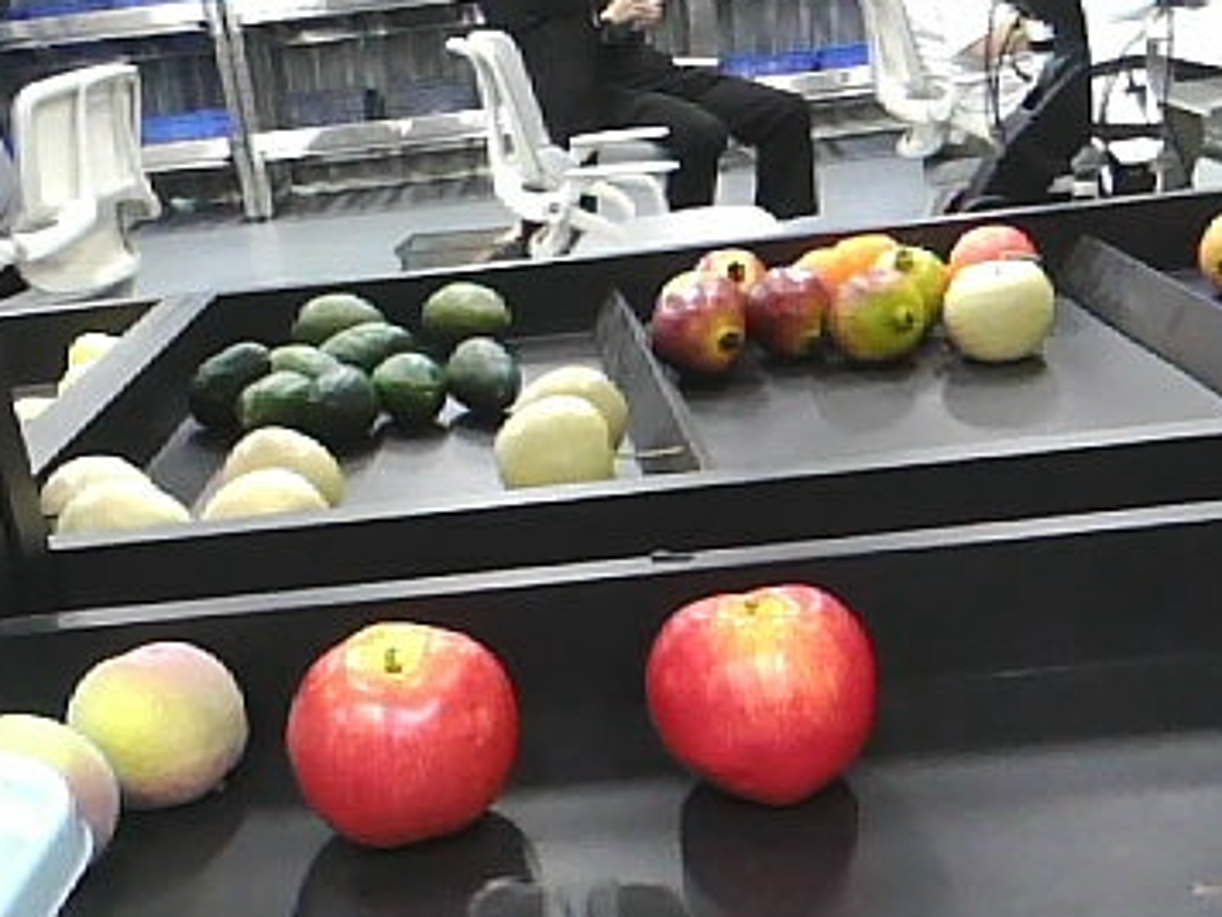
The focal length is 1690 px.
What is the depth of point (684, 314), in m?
1.358
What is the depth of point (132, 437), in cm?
128.0
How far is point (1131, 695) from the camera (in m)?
0.782
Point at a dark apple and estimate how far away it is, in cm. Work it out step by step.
Location: (760, 674)
Edge pixels: (647, 693), (877, 693)
Size in the image = 877 - 647 = 230 px
Physical size ≈ 9.6 cm
Depth = focal length · physical size / size in the image = 1690 · 9.6 / 230 = 70.5 cm
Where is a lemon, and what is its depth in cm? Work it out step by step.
Location: (554, 441)
Edge pixels: (494, 445), (607, 434)
Size in the image = √((607 - 494)² + (445 - 434)²) = 114 px
Physical size ≈ 7.3 cm
Depth = focal length · physical size / size in the image = 1690 · 7.3 / 114 = 108.2 cm
